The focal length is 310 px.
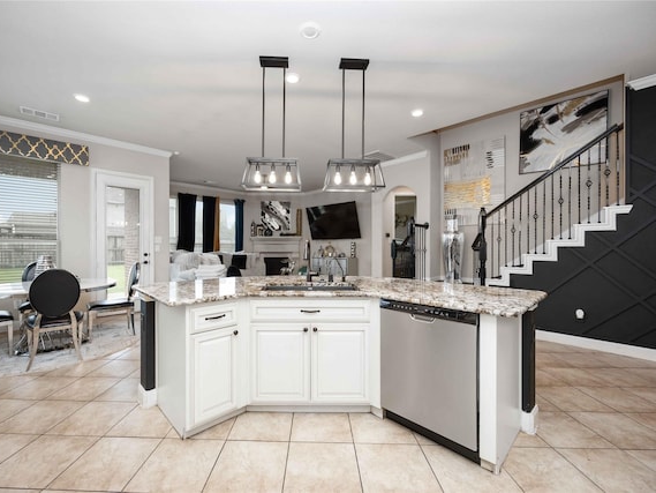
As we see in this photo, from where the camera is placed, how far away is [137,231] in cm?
502

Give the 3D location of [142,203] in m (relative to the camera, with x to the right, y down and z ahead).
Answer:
(-3.13, -0.72, 5.10)

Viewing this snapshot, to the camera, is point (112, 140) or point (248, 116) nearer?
point (248, 116)

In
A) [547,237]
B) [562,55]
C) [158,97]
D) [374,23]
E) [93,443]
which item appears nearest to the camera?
[93,443]

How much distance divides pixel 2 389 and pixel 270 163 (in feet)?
9.55

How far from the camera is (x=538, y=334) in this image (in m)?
4.12

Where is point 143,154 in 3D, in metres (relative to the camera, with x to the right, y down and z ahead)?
(-3.10, -1.55, 5.09)

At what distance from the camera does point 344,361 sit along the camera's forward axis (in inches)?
86.4

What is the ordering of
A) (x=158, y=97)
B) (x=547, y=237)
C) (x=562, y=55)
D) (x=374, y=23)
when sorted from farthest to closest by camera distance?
(x=547, y=237) > (x=158, y=97) > (x=562, y=55) > (x=374, y=23)

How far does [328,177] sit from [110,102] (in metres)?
2.78

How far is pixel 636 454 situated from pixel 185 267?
5.50 meters

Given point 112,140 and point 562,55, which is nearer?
point 562,55

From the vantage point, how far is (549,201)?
4547 mm

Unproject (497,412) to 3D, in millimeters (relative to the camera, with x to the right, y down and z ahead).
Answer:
(887, 873, 1680)

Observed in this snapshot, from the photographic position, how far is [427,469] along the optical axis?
1.71 m

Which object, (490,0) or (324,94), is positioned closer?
(490,0)

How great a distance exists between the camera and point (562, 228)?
4425 mm

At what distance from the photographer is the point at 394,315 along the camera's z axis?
6.77ft

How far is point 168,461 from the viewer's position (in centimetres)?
171

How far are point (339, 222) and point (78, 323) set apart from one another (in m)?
6.03

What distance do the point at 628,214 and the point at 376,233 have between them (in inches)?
148

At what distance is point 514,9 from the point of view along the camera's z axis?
2.17 metres

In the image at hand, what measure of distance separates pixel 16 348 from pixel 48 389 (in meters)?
1.33
